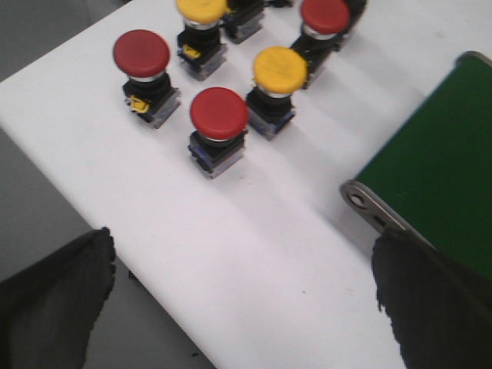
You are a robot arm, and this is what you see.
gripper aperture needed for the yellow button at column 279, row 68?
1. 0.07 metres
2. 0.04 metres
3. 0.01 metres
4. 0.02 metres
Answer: 2
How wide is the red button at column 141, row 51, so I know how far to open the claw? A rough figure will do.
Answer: 0.04 metres
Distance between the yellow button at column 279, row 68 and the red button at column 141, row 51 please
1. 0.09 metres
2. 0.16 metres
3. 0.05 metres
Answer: 1
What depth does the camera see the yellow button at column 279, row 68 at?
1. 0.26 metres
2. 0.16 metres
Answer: 1
